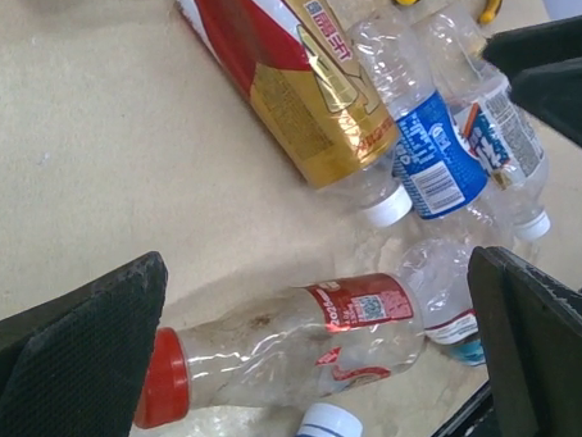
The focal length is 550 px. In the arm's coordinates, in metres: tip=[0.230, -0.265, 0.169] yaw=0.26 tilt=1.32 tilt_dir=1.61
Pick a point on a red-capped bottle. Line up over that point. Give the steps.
Red-capped bottle: pixel (317, 331)
Spot straight below the gripper: (117, 316)
Error right in the image ≈ 0.077 m
Error up in the image ≈ -0.005 m
Image right, in the arm's axes = (cos(yaw), sin(yaw)) = (cos(0.26), sin(0.26)) = (0.966, 0.257)
Image up, in the arm's axes = (-sin(yaw), cos(yaw)) = (-0.257, 0.966)
Move = error right · image right + error up · image up = 0.077 · (0.966, 0.257) + (-0.005) · (-0.257, 0.966) = (0.076, 0.015) m
New position = tip + move = (0.230, -0.265) + (0.076, 0.015) = (0.306, -0.250) m
Length of the move = √(0.076² + 0.015²) = 0.077 m
Lined up before the move (within 0.02 m)? 0.077 ≥ 0.02, so no
